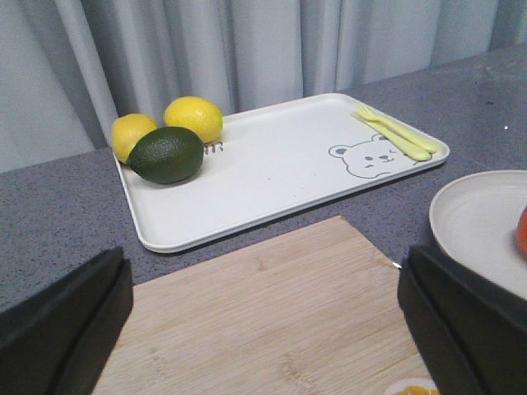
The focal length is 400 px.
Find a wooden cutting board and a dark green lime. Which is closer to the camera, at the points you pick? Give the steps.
Wooden cutting board: pixel (293, 313), depth ≈ 29.4 cm
Dark green lime: pixel (167, 155), depth ≈ 44.6 cm
Compare the depths: 29.4 < 44.6
Answer: wooden cutting board
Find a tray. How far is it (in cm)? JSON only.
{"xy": [290, 156], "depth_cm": 52.4}
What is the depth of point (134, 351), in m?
0.275
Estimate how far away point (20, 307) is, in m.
0.071
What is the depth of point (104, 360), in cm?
8.8
